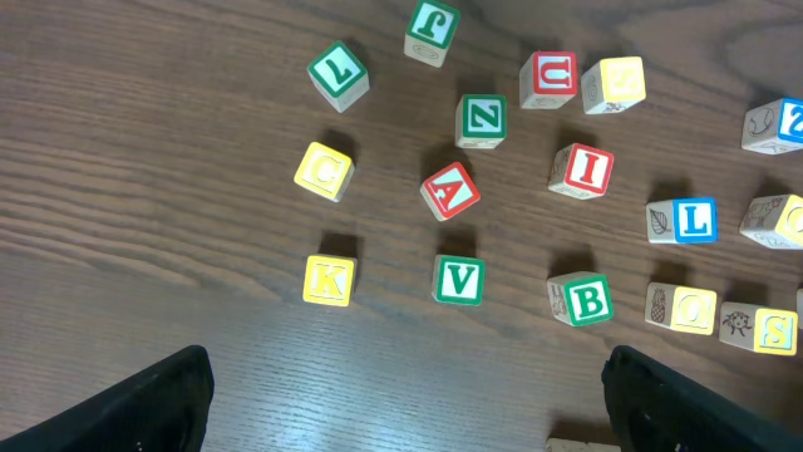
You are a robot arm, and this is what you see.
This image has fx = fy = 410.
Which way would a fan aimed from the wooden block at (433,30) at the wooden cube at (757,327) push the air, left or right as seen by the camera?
right
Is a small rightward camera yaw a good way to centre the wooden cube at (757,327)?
yes
